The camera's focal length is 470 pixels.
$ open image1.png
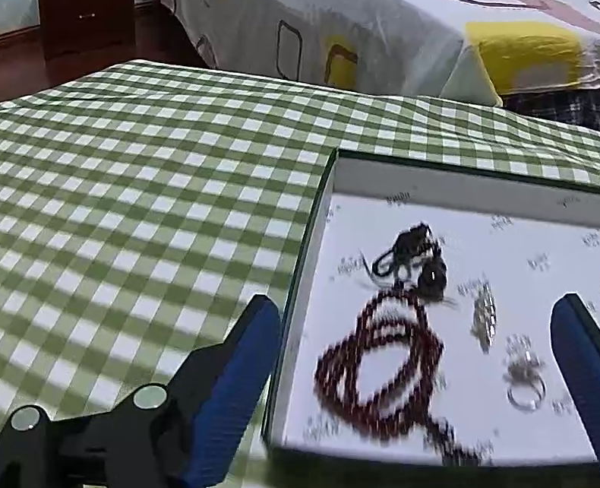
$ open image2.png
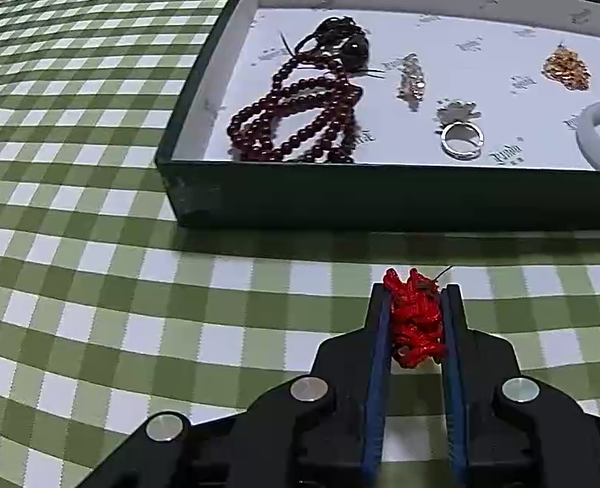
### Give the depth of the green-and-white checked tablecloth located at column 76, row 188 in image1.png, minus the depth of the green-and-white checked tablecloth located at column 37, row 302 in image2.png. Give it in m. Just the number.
0.170

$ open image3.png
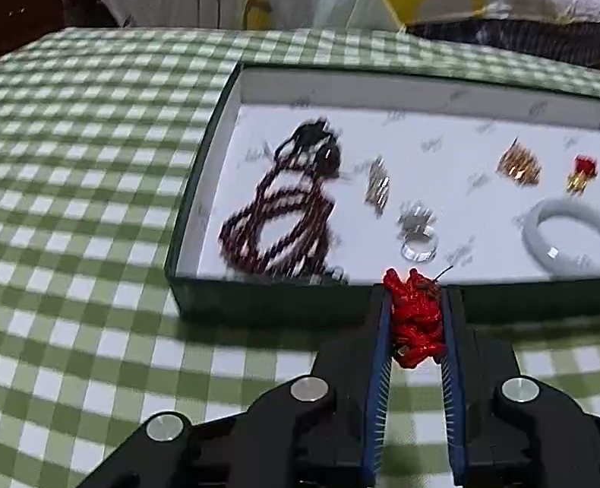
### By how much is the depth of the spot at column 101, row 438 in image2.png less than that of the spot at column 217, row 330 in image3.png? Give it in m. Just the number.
0.085

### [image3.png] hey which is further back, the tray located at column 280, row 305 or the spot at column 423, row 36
spot at column 423, row 36

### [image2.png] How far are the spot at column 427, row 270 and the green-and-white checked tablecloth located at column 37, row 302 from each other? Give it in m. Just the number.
0.152

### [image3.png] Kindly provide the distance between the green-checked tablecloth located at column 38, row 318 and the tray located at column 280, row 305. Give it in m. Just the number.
0.132

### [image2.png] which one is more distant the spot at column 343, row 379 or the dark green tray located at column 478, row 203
dark green tray located at column 478, row 203

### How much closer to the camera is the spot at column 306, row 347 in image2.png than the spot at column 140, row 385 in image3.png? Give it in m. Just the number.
0.044

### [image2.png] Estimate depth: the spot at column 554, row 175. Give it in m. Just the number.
0.145

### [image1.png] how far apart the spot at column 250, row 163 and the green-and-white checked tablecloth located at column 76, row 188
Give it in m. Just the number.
0.142

